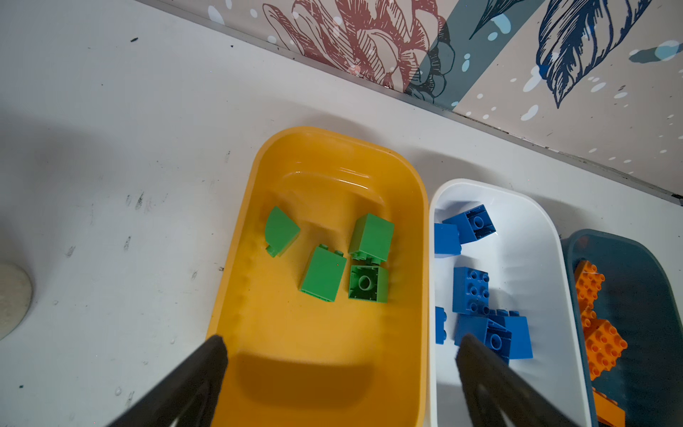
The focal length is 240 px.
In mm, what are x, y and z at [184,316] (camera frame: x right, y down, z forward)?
(-137, 89, 211)

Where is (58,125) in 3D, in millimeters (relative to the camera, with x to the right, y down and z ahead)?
(-266, -73, 226)

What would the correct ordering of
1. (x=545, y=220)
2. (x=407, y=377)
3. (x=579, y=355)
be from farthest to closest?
(x=545, y=220)
(x=579, y=355)
(x=407, y=377)

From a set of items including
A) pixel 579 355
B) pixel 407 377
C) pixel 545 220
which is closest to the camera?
pixel 407 377

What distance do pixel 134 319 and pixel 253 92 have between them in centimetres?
24.4

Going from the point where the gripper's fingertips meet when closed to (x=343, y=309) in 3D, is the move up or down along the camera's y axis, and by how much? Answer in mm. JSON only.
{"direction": "down", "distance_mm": 45}

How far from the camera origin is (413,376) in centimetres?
19.2

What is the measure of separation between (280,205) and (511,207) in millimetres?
265

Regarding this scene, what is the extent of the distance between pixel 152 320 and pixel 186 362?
0.575ft

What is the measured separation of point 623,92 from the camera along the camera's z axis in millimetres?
334

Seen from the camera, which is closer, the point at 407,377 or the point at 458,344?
the point at 407,377

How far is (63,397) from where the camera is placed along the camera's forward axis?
0.179 metres

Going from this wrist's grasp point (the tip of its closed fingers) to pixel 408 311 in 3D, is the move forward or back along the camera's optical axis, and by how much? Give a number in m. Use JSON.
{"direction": "forward", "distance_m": 0.123}

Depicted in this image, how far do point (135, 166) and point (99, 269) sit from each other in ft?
0.300

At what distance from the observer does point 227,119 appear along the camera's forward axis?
27.0 centimetres

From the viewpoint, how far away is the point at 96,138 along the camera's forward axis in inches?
9.09

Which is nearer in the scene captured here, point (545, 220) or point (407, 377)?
point (407, 377)

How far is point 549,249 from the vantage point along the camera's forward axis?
26.6 cm

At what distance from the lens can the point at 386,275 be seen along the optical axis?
250 mm

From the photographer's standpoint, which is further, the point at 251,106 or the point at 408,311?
the point at 251,106

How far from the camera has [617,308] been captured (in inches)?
12.75

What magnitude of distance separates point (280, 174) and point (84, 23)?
26.2 centimetres

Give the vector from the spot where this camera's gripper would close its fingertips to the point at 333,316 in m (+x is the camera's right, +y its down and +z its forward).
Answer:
(-0.006, 0.050, 0.146)

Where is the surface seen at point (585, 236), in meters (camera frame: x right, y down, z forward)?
(0.287, 0.031, 0.280)

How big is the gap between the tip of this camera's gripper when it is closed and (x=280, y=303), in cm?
15.3

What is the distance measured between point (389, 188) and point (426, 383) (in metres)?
0.169

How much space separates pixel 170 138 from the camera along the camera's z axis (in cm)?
24.9
